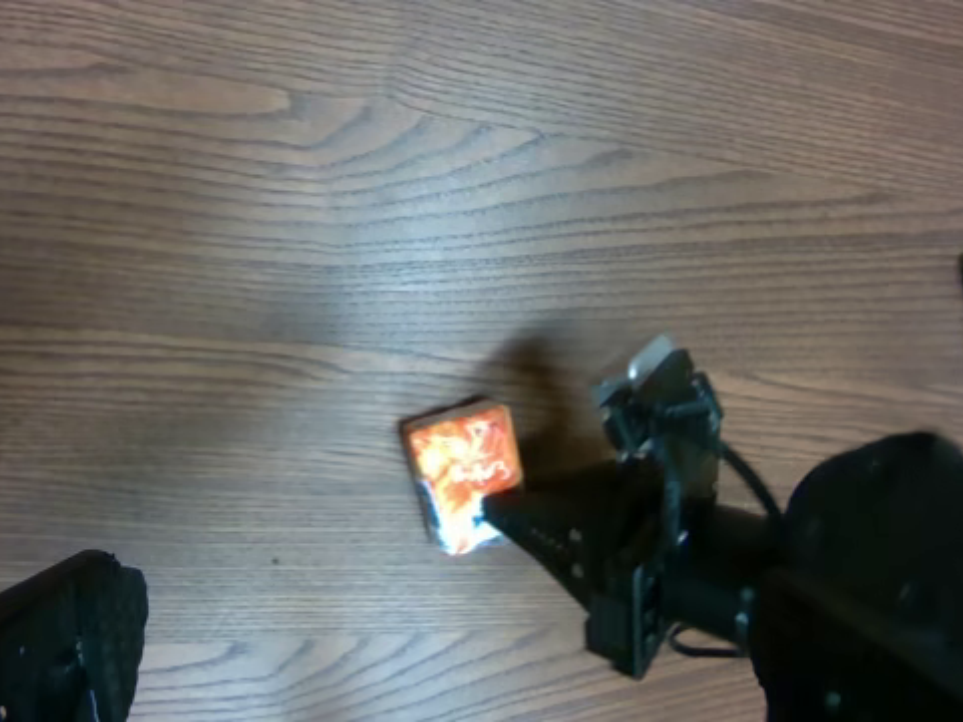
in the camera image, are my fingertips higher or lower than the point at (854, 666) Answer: higher
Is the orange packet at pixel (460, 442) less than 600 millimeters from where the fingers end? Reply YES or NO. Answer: YES
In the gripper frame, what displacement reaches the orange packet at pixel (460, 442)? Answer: right 9 millimeters; down 107 millimeters; forward 205 millimeters
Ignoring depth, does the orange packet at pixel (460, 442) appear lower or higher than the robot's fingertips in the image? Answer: higher
